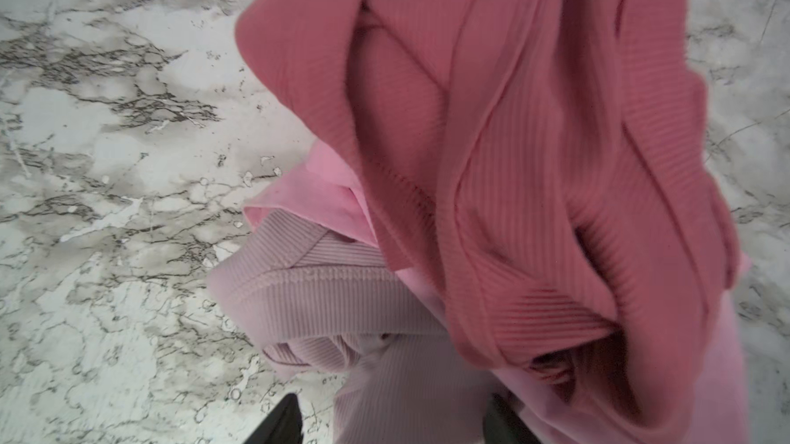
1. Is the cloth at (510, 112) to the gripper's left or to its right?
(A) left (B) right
(B) right
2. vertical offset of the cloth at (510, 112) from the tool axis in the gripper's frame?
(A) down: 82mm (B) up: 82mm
(B) up: 82mm
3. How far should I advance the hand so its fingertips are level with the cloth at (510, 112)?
6mm
